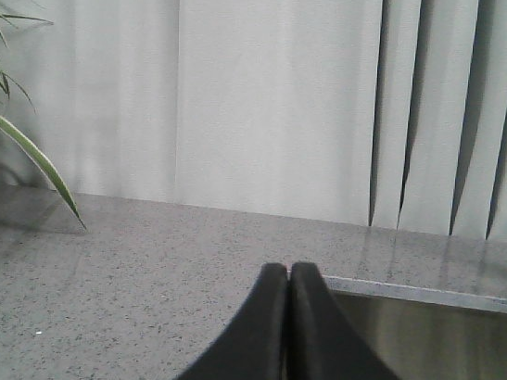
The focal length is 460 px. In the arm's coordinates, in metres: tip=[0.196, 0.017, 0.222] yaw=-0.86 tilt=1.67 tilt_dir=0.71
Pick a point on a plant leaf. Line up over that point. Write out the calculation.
Plant leaf: pixel (27, 147)
Where the gripper would land: below the image
Gap right in the image ≈ -0.233 m
Gap up in the image ≈ 0.358 m
Image right, in the arm's axes = (cos(yaw), sin(yaw)) = (cos(-0.86), sin(-0.86)) = (0.652, -0.758)
Image up, in the arm's axes = (-sin(yaw), cos(yaw)) = (0.758, 0.652)
Move = gap right × image right + gap up × image up = -0.233 × (0.652, -0.758) + 0.358 × (0.758, 0.652) = (0.119, 0.410) m
Goal = tip + move = (0.196, 0.017) + (0.119, 0.410) = (0.315, 0.427) m
Length of the move = √(0.119² + 0.410²) = 0.427 m
Lined up before the move (within 0.02 m)? 0.427 ≥ 0.02, so no
